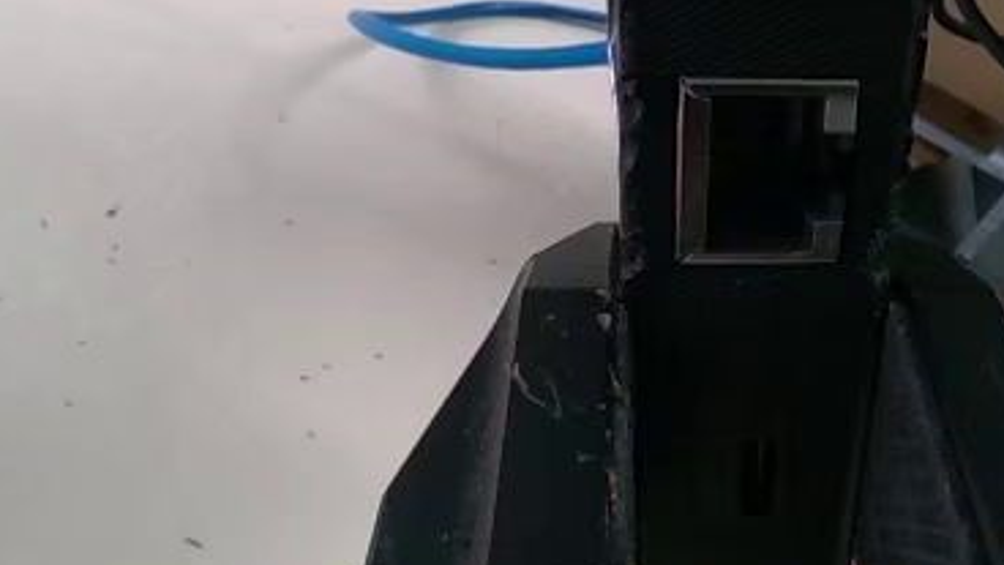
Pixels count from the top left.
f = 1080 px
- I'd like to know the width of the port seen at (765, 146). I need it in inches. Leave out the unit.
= 0.5
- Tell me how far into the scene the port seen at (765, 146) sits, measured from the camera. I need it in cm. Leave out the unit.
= 7.9
